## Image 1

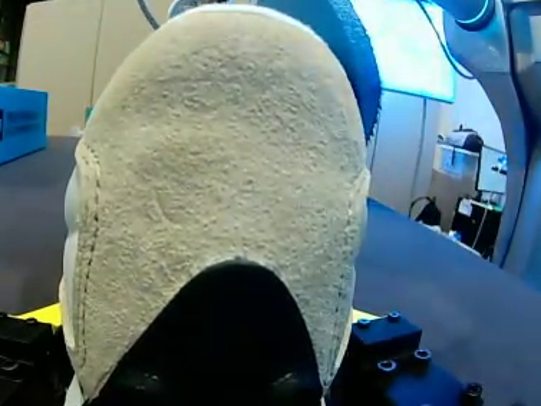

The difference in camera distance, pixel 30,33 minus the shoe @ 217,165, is 1.63m.
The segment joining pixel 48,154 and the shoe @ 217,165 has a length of 0.64m.
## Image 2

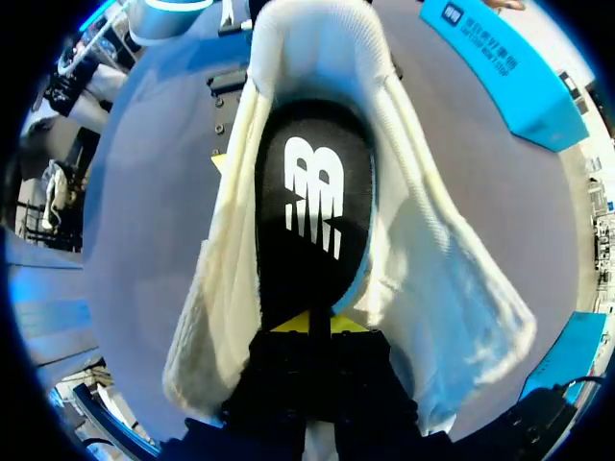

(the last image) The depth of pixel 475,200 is 0.15m.
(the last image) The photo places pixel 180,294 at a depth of 0.13m.
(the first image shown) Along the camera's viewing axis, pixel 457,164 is 2.53m out.
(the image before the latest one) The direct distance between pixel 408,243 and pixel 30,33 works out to 2.94m.
